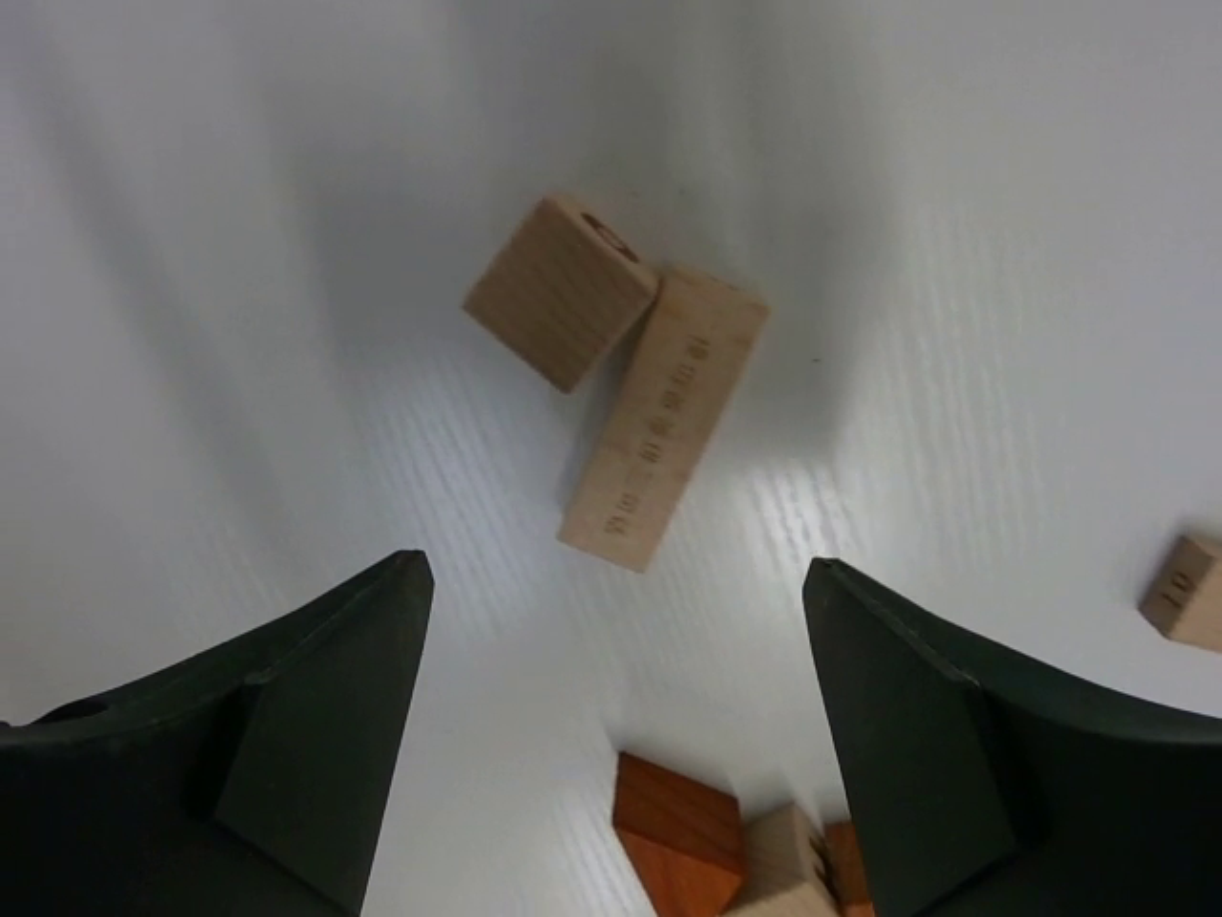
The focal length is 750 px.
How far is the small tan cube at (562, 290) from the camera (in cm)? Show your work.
True size ≈ 3.0 cm
Endpoints: (508, 245), (621, 339)
Size in pixels = √((621 - 508)² + (339 - 245)²) = 147 px
Depth = focal length · true size / size in pixels = 750 · 3.0 / 147 = 15.3 cm
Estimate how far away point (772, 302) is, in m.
0.180
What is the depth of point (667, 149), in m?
0.170
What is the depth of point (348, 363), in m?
0.192
